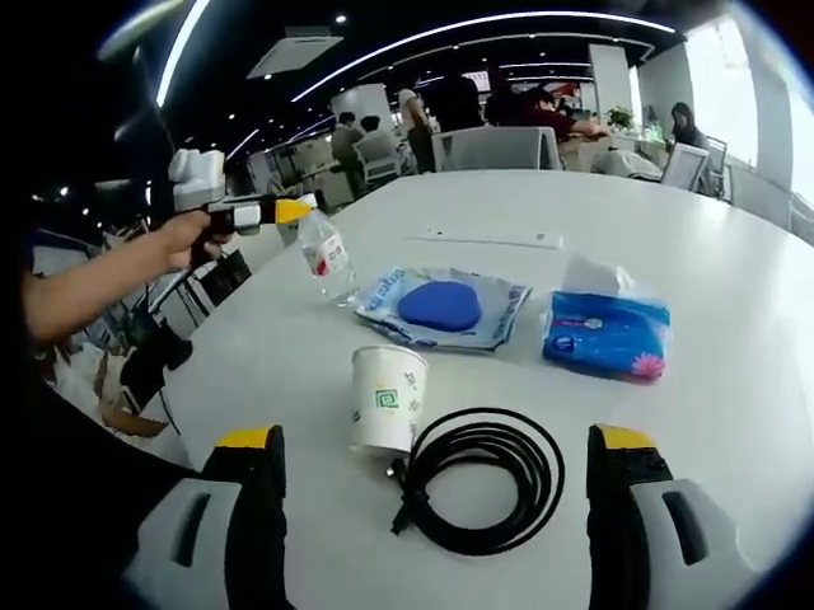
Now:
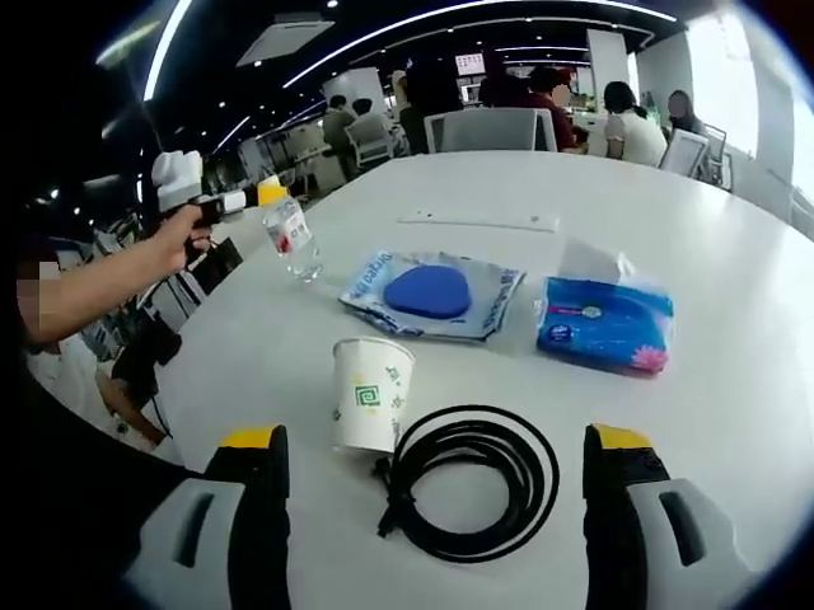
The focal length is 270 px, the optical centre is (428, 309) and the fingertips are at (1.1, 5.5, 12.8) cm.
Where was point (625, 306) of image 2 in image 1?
[624, 317]
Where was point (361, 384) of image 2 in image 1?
[381, 388]
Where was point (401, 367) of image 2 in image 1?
[417, 373]
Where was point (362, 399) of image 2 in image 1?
[382, 401]
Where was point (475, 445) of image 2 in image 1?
[486, 446]
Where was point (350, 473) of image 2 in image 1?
[366, 472]
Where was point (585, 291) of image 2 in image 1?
[587, 304]
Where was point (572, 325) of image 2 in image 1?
[575, 336]
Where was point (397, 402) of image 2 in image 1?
[414, 405]
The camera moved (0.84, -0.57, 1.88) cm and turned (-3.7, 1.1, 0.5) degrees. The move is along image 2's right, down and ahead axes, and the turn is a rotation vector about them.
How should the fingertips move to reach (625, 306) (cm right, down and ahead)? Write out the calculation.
Same point in image 1: (624, 317)
Lens distortion: too large to triangulate
Depth by eye ≈ 20.4 cm
Right of the camera ≈ 18.5 cm
Down from the camera ≈ -0.3 cm
From the fingertips = (right, down, depth) - fingertips = (18.5, -0.3, 20.4) - (1.1, 5.5, 12.8) = (17.4, -5.8, 7.6) cm
Would the fingertips close on that exact spot? no
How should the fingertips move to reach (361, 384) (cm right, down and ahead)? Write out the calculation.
Same point in image 1: (381, 388)
Lens distortion: too large to triangulate
Depth by eye ≈ 18.7 cm
Right of the camera ≈ -4.8 cm
Down from the camera ≈ 5.4 cm
From the fingertips = (right, down, depth) - fingertips = (-4.8, 5.4, 18.7) - (1.1, 5.5, 12.8) = (-5.9, -0.1, 5.9) cm
Would the fingertips close on that exact spot? no
